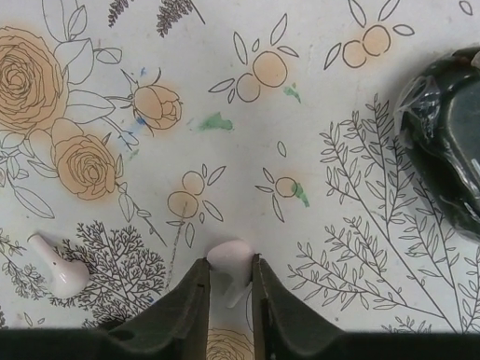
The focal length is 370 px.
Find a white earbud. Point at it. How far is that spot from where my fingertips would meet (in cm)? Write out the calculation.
Where the fingertips would meet: pixel (231, 266), depth ≈ 14.9 cm
White earbud: pixel (233, 256), depth ≈ 14.9 cm
Forward = object depth - fingertip depth = 14.9 - 14.9 = 0.0 cm
Right of the fingertips ≈ 0.1 cm
Down from the fingertips ≈ -0.4 cm
Distance = sqrt(forward^2 + right^2 + down^2) = sqrt(0.0^2 + 0.1^2 + (-0.4)^2) = 0.4 cm
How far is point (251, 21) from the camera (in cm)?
12.6
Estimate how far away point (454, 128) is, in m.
0.11
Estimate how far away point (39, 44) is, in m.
0.14
